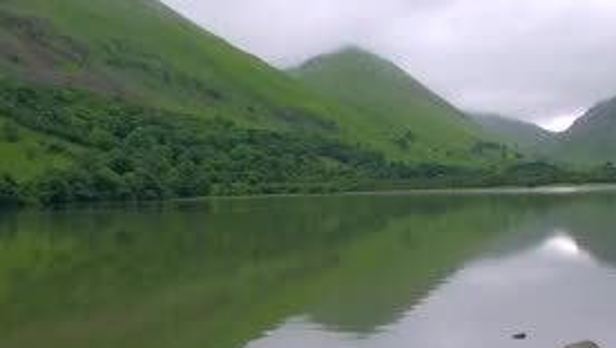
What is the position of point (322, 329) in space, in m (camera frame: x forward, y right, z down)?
(39.96, 0.70, 7.18)

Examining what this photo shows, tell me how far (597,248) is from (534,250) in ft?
17.6

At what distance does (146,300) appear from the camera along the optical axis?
167ft

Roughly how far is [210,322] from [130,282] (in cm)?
1815

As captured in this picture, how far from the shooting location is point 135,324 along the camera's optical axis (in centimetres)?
4298

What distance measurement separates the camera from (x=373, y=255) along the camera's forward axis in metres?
72.1

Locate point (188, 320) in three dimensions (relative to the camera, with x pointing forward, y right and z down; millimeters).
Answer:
(43697, -5920, 7326)

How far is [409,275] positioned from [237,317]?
1797 cm

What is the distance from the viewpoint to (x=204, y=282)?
58.0m

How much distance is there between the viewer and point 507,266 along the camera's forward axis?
62.6m

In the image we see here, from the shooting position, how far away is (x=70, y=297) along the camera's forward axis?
175 ft

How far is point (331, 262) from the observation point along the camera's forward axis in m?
67.9

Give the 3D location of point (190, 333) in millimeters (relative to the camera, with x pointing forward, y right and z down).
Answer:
(40292, -5363, 7379)

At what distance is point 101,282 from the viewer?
198ft

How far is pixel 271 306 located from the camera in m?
46.9
